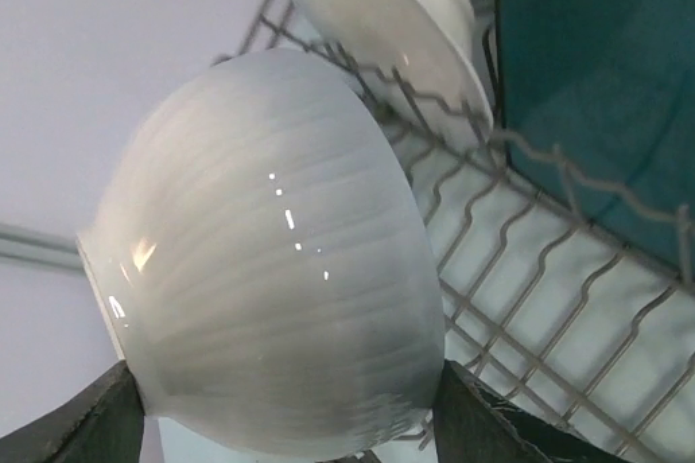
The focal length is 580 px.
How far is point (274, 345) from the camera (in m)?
0.117
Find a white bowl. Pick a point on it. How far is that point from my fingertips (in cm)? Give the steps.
Where the fingertips would meet: pixel (296, 369), depth ≈ 14.9 cm
White bowl: pixel (256, 244), depth ≈ 11.4 cm
Ahead = object depth − fingertip depth = 11.4 − 14.9 = -3.5 cm
Right of the fingertips ≈ -0.7 cm
Down from the fingertips ≈ -2.9 cm
Total distance = √(ahead² + right² + down²) = √((-3.5)² + (-0.7)² + (-2.9)²) = 4.6 cm
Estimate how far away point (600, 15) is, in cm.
23.2
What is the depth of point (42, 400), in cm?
58.1
